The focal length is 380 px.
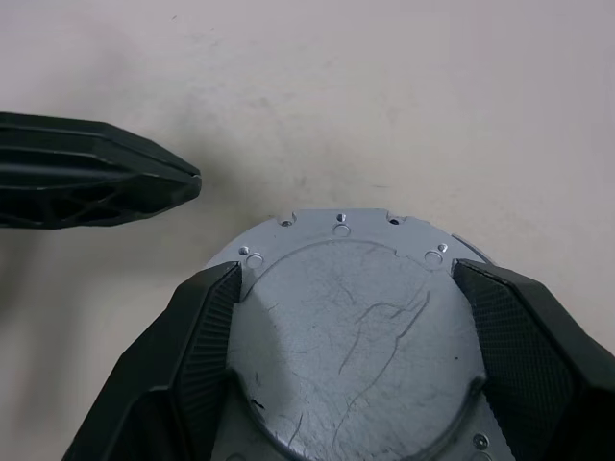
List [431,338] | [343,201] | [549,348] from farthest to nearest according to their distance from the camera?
[343,201] > [431,338] > [549,348]

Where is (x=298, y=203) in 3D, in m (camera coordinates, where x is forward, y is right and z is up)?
(0.162, -0.003, 0.013)

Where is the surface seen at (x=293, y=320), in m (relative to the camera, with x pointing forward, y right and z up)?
(0.091, -0.003, -0.021)

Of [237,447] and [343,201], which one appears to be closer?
[237,447]

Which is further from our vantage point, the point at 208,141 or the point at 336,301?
the point at 208,141

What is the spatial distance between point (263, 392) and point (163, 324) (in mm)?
27

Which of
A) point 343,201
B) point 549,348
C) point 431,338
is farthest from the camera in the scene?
point 343,201

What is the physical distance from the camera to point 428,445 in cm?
7.4

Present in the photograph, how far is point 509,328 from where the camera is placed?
7.4cm

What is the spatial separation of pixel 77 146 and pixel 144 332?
6.8 centimetres

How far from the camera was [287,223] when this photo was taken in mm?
113

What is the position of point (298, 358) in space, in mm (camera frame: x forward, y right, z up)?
(86, -2, -29)

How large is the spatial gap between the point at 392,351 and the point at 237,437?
1.49 inches

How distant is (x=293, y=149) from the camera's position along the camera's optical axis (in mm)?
180

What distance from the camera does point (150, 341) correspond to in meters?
0.065

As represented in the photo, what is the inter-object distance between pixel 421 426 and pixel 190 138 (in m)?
0.163

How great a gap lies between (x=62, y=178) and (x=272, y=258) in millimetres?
64

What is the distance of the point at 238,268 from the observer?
9.8 cm

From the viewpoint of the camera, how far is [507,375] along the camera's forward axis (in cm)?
7.3

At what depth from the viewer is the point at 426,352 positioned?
0.085 meters

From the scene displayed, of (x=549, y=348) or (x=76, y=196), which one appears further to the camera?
(x=76, y=196)

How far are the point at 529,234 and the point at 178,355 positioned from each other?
5.20 inches

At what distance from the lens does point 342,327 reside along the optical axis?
9.0 cm
